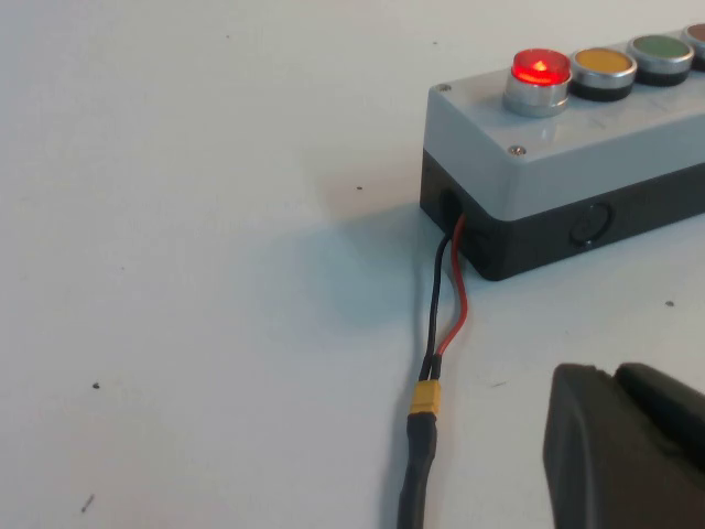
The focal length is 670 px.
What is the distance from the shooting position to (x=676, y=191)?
1.056 feet

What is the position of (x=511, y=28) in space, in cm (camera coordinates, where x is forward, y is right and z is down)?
(51.6, 12.7, -18.8)

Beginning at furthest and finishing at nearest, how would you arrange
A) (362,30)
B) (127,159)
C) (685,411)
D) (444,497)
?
(362,30) > (127,159) > (444,497) > (685,411)

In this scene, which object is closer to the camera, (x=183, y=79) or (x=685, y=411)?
(x=685, y=411)

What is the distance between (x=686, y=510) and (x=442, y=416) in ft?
0.62

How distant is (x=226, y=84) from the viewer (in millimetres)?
458

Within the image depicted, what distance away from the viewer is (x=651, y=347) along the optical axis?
279 mm

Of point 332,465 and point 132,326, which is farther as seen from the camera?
point 132,326

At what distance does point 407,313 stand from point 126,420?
12.4 cm

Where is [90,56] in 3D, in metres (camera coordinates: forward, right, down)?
(0.491, -0.186, -0.158)

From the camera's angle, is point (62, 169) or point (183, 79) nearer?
point (62, 169)

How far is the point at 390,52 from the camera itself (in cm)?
49.0

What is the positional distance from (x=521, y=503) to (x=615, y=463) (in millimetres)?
161

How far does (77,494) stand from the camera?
0.24 metres

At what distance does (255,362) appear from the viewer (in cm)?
27.9

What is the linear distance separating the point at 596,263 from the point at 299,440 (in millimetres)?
166

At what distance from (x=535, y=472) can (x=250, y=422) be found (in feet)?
0.35

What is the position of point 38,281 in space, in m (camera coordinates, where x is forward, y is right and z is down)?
(0.316, -0.144, 0.004)

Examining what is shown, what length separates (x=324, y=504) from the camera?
232 millimetres

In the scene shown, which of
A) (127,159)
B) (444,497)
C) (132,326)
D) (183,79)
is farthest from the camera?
(183,79)

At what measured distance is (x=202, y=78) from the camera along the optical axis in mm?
464

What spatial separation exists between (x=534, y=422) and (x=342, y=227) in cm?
14.0

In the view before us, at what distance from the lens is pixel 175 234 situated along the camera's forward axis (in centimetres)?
34.0
